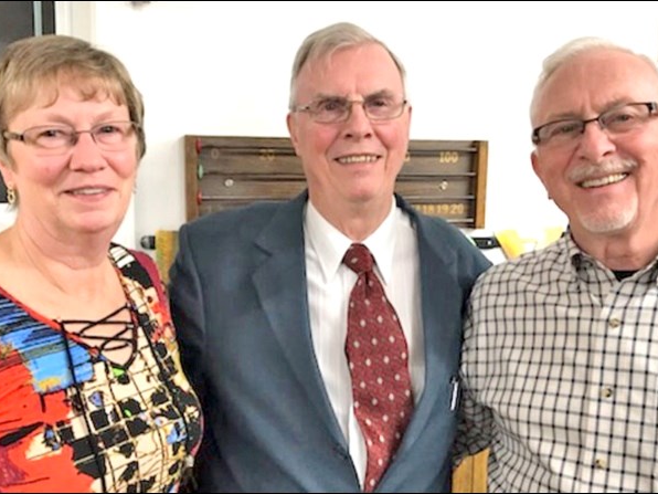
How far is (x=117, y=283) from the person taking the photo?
92cm

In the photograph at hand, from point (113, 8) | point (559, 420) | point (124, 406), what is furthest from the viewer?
point (113, 8)

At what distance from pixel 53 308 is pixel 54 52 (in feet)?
0.97

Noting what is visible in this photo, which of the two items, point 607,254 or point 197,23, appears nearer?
point 607,254

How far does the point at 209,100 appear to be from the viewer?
5.53ft

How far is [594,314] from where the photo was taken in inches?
38.8

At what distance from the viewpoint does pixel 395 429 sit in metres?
1.03

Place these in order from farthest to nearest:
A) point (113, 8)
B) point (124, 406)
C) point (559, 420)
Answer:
point (113, 8) → point (559, 420) → point (124, 406)

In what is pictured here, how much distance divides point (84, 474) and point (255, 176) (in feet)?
3.47

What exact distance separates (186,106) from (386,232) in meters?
0.76

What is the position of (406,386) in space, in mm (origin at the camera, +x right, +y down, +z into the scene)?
(125, 223, 1055)

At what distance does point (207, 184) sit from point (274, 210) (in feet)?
1.95

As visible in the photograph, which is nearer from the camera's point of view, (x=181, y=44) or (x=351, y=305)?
(x=351, y=305)

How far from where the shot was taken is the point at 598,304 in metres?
0.98

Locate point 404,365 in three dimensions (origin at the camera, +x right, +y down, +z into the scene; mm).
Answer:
(122, 190, 1060)

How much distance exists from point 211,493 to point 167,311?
313mm

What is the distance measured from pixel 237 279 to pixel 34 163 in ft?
1.43

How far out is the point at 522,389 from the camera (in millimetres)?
1047

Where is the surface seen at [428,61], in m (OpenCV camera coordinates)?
(0.28, -0.52, 1.84)

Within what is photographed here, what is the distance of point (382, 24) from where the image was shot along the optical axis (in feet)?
5.95

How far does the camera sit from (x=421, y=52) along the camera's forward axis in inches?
72.3

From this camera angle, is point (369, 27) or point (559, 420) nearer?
point (559, 420)

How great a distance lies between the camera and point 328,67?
1.10 m
